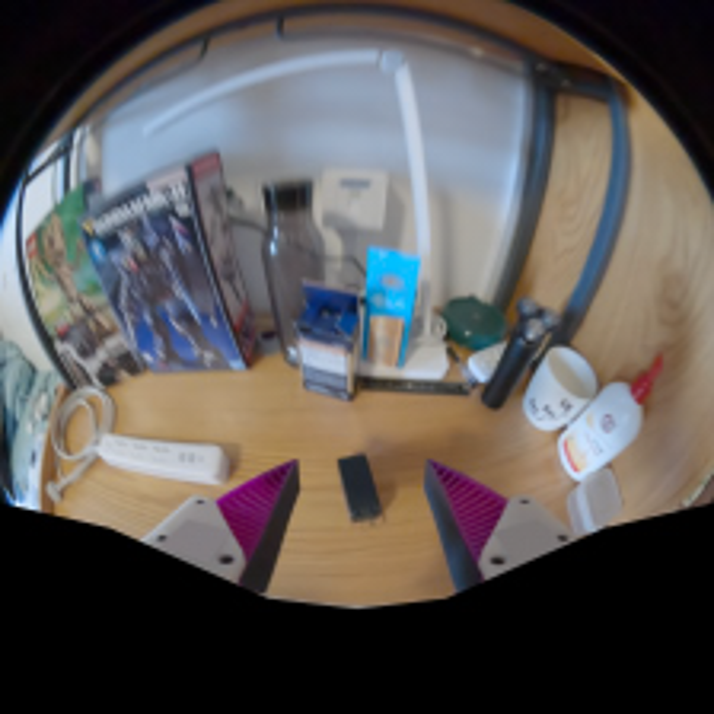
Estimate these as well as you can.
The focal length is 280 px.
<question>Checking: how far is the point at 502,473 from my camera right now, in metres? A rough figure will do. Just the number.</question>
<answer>0.29</answer>
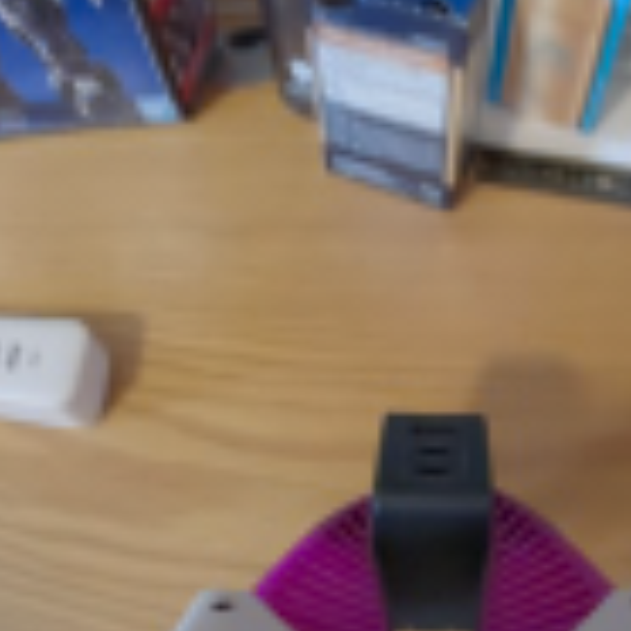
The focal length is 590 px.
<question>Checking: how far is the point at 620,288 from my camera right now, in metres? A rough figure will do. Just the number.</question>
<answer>0.25</answer>
